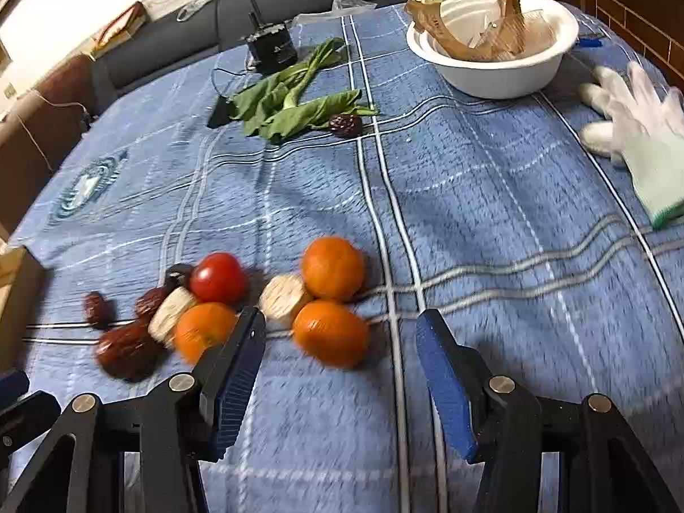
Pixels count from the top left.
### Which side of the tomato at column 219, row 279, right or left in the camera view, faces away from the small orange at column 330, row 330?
left

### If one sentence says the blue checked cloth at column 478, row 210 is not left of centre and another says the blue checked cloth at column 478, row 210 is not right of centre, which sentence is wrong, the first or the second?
the second

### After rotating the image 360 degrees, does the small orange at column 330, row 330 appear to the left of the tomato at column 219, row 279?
no

